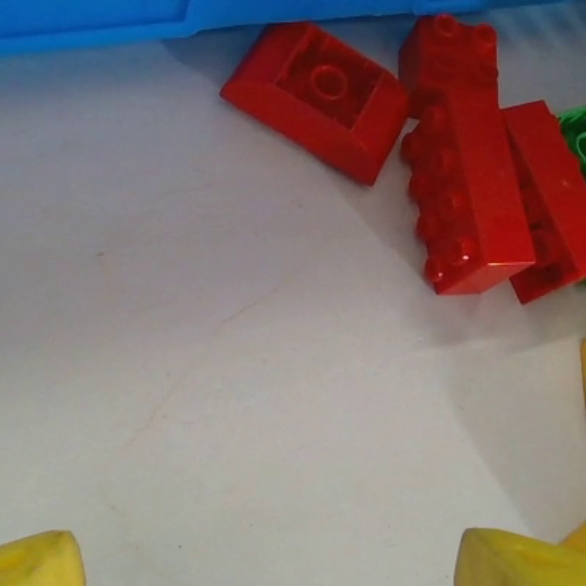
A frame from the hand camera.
1. Which direction should the red studded plastic brick near (310, 87) be nudged, right or left, to bring it sideways toward the red lego near (445, 54) in the picture?
1: right
2: left
1
2. Hit the red lego near (445, 54) sideways toward the farthest side edge of the frame. Which way is that, right or left?
1: right
2: left
2
